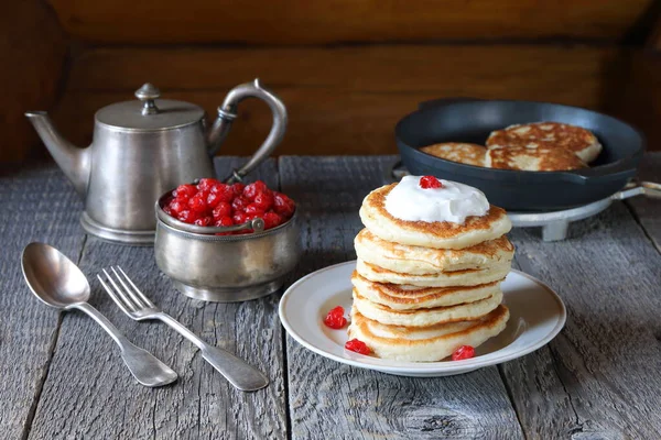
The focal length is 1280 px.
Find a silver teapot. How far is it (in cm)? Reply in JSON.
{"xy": [149, 156], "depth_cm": 112.2}
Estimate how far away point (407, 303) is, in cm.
89.6
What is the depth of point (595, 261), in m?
1.128
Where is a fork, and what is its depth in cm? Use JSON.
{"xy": [209, 352], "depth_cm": 94.5}
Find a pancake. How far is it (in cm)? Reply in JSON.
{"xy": [425, 337], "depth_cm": 90.6}
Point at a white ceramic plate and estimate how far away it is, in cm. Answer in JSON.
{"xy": [498, 349], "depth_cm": 94.4}
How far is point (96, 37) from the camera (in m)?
1.614
